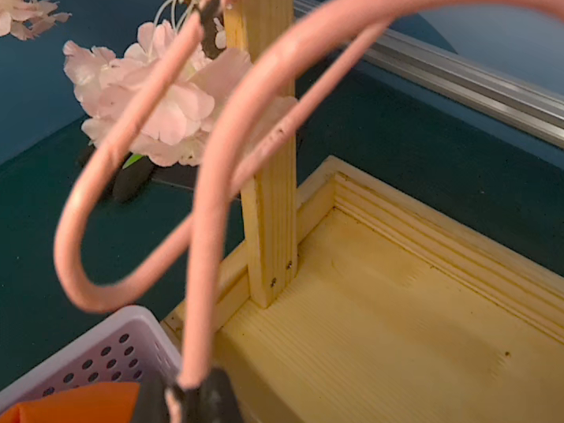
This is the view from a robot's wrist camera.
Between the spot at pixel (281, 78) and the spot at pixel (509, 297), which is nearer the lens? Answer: spot at pixel (281, 78)
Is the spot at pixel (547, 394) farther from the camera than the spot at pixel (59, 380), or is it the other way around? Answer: spot at pixel (547, 394)
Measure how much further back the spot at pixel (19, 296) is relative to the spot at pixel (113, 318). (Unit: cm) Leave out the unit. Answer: 11.5
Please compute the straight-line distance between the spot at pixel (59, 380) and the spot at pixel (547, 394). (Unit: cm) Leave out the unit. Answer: 34.7
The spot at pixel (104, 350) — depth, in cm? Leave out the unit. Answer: 38.7
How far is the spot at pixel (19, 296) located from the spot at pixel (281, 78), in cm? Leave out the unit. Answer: 50.8
